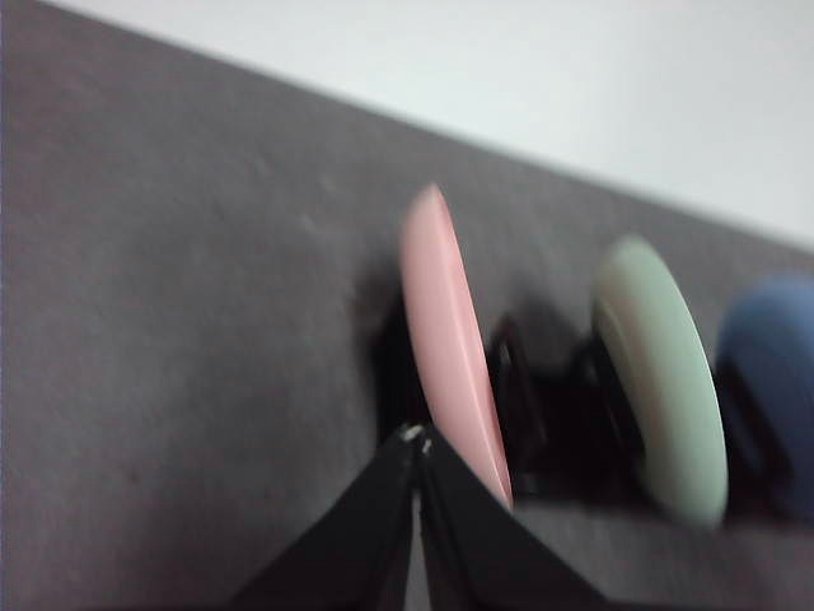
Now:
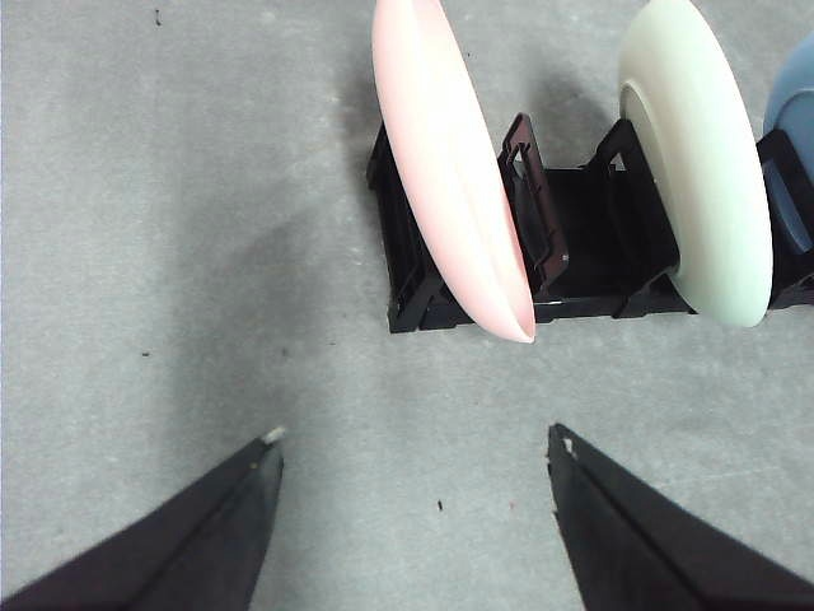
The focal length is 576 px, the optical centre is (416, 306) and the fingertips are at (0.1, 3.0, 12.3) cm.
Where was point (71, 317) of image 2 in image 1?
[75, 432]
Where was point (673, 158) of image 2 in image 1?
[638, 363]
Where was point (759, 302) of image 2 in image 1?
[718, 494]
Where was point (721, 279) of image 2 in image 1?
[683, 468]
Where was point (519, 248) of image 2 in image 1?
[499, 427]
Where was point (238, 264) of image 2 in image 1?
[242, 410]
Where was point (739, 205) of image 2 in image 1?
[696, 408]
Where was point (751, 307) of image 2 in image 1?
[710, 498]
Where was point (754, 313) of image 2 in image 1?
[713, 504]
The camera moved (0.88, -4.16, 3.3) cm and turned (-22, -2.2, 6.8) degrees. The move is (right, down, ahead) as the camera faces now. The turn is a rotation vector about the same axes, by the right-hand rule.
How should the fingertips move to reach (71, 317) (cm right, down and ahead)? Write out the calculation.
Same point in image 1: (75, 432)
Lens distortion: small
With the camera's turn undone = (75, 432) rotated by (22, 2.2, -6.8) degrees = (115, 245)
Disparity in y = 245 − 317 = -72 px
Pixels from centre = 245 − 306 = -61 px
Depth = (focal length × move down − pixels from centre × move ahead) / disparity = (576 × (-4.16) − (-61) × 3.3) / (-72) = (-2396.16 − (-201.3)) / (-72) = -2194.86 / (-72) = 30.5 cm
Right of the camera = (x − centre x) × depth / focal length = (71 − 416) × 30.5 / 576 = -18.3 cm
Down from the camera = (y − centre y) × depth / focal length = (317 − 306) × 30.5 / 576 = 0.6 cm
From the fingertips = (right, down, depth) − fingertips = (-18.3, 0.6, 30.5) − (0.1, 3.0, 12.3) = (-18.4, -2.4, 18.2) cm
Between the fingers? no
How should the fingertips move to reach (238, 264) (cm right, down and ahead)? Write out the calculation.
Same point in image 1: (242, 410)
Lens distortion: small
With the camera's turn undone = (242, 410) rotated by (22, 2.2, -6.8) degrees = (266, 205)
Disparity in y = 205 − 264 = -59 px
Pixels from centre = 205 − 306 = -101 px
Depth = (focal length × move down − pixels from centre × move ahead) / disparity = (576 × (-4.16) − (-101) × 3.3) / (-59) = (-2396.16 − (-333.3)) / (-59) = -2062.86 / (-59) = 35.0 cm
Right of the camera = (x − centre x) × depth / focal length = (238 − 416) × 35.0 / 576 = -10.8 cm
Down from the camera = (y − centre y) × depth / focal length = (264 − 306) × 35.0 / 576 = -2.6 cm
From the fingertips = (right, down, depth) − fingertips = (-10.8, -2.6, 35.0) − (0.1, 3.0, 12.3) = (-10.9, -5.6, 22.7) cm
Between the fingers? no
